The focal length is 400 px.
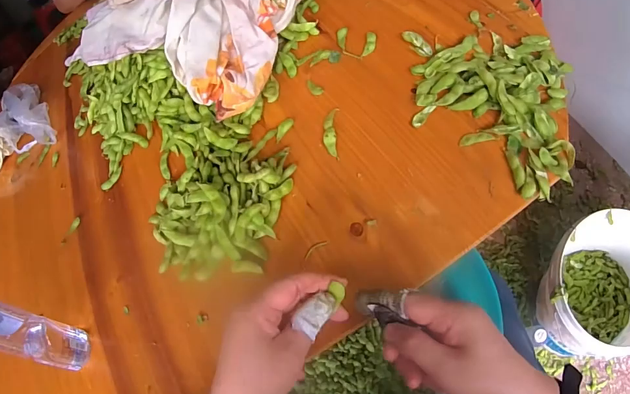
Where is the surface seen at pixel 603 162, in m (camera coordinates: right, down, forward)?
(1.042, -0.124, 1.175)

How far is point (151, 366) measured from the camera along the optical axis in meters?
0.400

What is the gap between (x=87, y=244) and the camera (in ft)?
1.666

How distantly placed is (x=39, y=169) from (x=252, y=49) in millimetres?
496

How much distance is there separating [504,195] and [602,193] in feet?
3.569

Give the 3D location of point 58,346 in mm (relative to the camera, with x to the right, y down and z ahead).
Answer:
(-308, 174, 379)

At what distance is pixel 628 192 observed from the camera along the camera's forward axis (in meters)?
1.100

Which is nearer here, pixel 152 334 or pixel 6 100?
pixel 152 334

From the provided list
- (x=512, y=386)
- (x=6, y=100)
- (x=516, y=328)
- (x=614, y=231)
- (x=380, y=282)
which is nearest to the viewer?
(x=512, y=386)

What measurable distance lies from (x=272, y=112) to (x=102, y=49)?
12.57 inches

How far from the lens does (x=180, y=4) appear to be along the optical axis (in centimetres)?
45.2

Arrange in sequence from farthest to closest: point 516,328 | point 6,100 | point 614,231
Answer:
point 614,231 > point 6,100 > point 516,328

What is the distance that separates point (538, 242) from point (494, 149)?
34.05 inches

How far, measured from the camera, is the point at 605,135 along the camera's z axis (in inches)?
40.51

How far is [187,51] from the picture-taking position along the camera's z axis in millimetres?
479

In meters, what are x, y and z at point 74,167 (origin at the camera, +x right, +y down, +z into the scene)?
(-0.419, -0.049, 0.602)

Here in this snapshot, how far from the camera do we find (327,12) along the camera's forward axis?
577 mm

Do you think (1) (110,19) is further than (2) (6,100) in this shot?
No

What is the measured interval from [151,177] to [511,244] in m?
1.025

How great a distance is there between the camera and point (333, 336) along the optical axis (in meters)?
0.362

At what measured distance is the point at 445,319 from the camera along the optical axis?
0.262 metres

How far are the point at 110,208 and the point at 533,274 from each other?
1071 millimetres

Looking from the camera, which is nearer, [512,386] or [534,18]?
[512,386]
